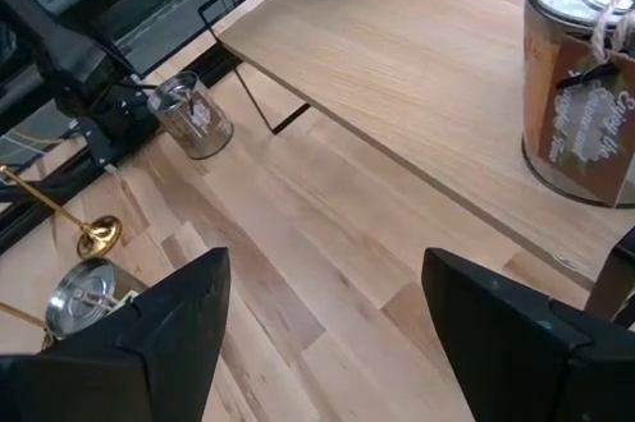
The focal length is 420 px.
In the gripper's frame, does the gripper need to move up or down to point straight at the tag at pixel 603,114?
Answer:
up
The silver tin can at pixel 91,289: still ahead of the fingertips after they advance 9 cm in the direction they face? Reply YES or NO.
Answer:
YES
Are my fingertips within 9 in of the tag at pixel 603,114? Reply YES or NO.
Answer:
YES
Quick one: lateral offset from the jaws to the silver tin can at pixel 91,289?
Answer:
left 19.1 cm
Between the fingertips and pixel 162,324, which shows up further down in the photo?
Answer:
pixel 162,324
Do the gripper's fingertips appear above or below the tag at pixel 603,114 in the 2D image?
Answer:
below
